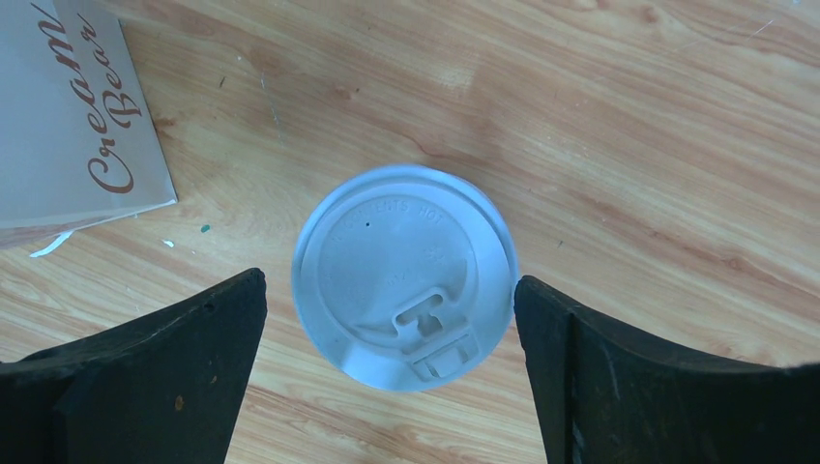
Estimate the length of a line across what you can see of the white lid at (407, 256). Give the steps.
Actual size ≈ 8.1 cm
Edge pixels: (387, 388), (421, 167)
Size in pixels = √((421 - 387)² + (388 - 167)²) = 224 px
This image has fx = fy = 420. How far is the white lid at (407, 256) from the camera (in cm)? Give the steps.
Distance = focal length · actual size / size in pixels = 420 · 8.1 / 224 = 15.2 cm
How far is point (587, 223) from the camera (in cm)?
25.3
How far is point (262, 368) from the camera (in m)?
0.265
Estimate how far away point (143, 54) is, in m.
0.239
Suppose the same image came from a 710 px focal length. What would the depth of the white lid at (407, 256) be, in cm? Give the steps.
Distance = focal length · actual size / size in pixels = 710 · 8.1 / 224 = 25.7 cm
